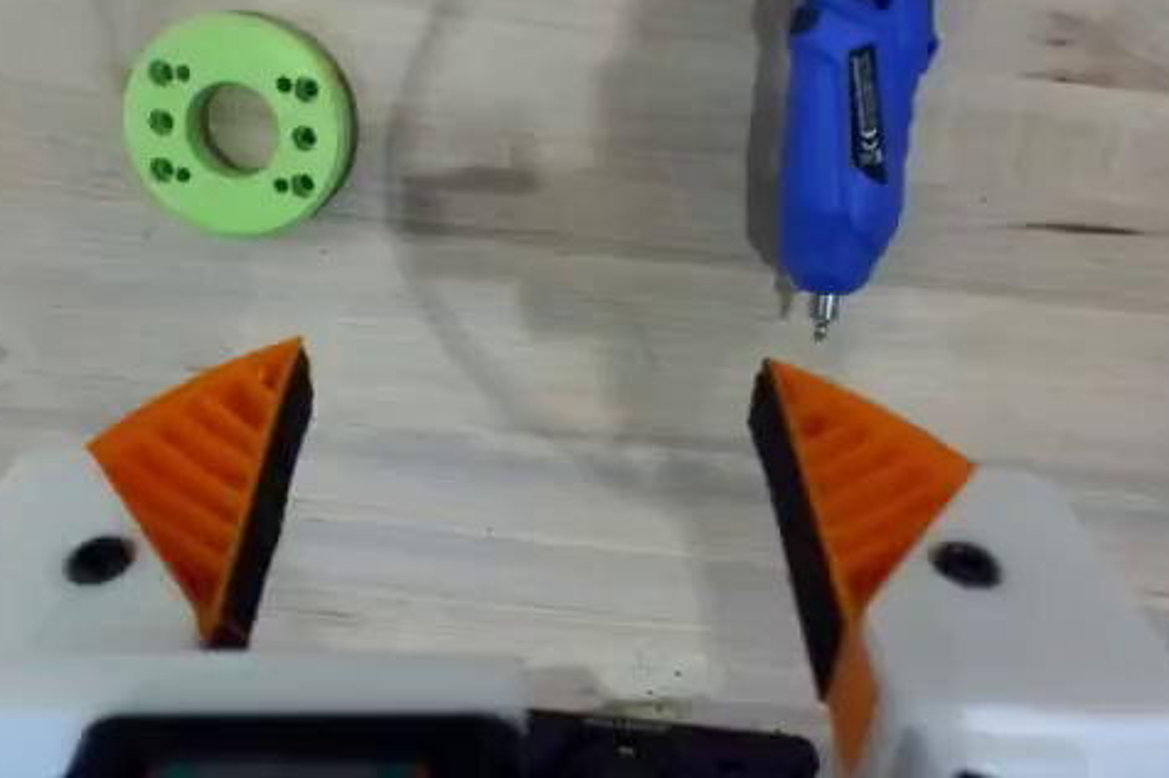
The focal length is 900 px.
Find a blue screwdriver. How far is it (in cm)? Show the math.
Location: (865, 38)
Endpoints: (787, 110), (912, 118)
Apparent size = √((912 - 787)² + (118 - 110)²) = 125 px
Real size ≈ 4.5 cm
Depth = focal length · real size / apparent size = 900 · 4.5 / 125 = 32.4 cm
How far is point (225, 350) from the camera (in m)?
0.411
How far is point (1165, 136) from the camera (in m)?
0.371
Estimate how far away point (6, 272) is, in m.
0.402
